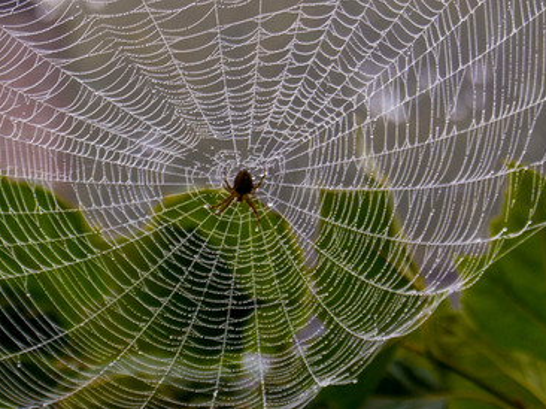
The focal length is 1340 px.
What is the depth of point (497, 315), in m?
0.571
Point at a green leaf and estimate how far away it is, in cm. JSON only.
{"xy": [366, 264], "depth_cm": 61.6}
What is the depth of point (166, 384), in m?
0.561
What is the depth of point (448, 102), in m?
0.662
